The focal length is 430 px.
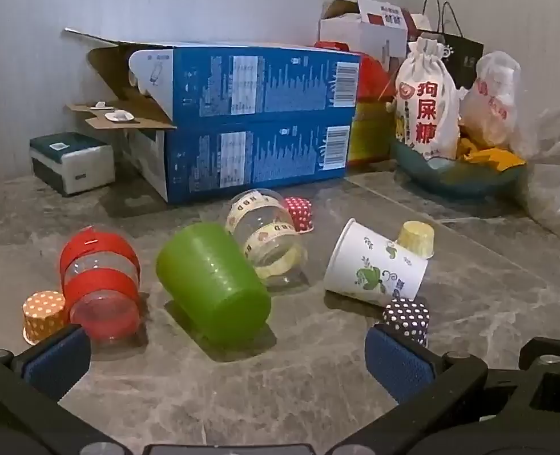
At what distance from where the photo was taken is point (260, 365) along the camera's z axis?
305 mm

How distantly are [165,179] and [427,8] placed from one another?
883 mm

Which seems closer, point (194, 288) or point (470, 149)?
point (194, 288)

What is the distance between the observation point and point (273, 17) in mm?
807

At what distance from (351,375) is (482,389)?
228mm

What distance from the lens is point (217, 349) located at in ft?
1.04

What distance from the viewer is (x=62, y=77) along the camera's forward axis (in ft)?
2.01

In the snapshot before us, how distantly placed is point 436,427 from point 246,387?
23.0 centimetres

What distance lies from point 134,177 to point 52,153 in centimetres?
13.7

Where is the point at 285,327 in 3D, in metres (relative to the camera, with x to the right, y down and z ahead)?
(0.006, 0.083, 0.347)

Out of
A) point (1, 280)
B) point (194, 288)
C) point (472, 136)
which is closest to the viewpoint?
point (194, 288)

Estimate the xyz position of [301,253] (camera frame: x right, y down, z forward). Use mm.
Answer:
(20, 24, 398)

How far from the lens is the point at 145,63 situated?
0.45 m

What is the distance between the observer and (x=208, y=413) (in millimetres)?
258

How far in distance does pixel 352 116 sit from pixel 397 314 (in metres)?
0.42

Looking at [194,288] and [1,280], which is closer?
[194,288]

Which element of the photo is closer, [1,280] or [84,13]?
[1,280]

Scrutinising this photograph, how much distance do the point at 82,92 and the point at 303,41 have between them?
48.6cm

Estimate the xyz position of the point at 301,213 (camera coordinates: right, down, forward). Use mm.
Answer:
(25, -16, 498)

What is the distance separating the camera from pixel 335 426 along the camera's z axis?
257 mm

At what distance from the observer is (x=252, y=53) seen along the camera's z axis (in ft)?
1.69

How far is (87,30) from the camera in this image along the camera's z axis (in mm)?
605

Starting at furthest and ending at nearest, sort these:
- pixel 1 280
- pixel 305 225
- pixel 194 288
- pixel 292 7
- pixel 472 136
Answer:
pixel 292 7 > pixel 472 136 > pixel 305 225 > pixel 1 280 > pixel 194 288
